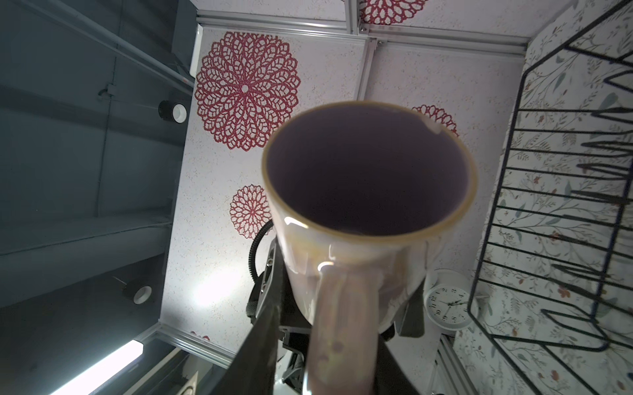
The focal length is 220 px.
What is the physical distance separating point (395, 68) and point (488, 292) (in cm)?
57.3

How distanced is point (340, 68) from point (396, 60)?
0.529ft

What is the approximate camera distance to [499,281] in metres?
0.441

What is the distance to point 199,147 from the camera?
77.7 cm

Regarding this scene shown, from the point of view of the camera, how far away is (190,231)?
795mm

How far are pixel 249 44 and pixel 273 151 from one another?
2.624ft

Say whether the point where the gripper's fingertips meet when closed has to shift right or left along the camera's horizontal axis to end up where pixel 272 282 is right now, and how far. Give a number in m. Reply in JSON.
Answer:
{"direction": "left", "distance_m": 0.030}

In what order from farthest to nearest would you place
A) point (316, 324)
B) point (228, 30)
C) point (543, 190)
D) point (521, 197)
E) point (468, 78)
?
1. point (228, 30)
2. point (468, 78)
3. point (521, 197)
4. point (543, 190)
5. point (316, 324)

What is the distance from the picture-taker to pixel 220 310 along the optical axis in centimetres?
77.7

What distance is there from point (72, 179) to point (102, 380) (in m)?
2.334

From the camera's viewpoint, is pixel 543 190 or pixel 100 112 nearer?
pixel 543 190

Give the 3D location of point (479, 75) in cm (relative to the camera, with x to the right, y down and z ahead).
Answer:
(44.6, -29.6, 59.3)

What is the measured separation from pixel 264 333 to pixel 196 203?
81.5 cm

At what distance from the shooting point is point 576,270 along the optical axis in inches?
11.61

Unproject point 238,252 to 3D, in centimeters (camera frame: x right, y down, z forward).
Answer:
(-25.9, 18.7, 75.6)

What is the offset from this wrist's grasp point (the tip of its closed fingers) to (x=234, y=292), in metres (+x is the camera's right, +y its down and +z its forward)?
(-0.273, 0.267, 0.667)

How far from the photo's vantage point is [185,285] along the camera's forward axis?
2.644 ft

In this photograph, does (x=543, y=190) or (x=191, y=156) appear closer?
(x=543, y=190)

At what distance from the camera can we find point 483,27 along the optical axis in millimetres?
541

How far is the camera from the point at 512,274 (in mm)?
410

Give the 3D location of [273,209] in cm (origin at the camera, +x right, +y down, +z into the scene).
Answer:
(-1.5, 0.5, 8.0)

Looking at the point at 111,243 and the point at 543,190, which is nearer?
the point at 543,190

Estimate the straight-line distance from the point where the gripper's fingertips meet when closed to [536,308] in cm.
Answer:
44.5

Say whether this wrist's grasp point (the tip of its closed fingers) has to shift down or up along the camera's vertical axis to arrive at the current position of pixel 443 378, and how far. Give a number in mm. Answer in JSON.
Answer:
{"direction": "down", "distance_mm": 389}

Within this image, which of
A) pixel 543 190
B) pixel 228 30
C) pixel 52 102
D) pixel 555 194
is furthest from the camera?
pixel 52 102

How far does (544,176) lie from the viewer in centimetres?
38.4

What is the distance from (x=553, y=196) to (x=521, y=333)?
216 millimetres
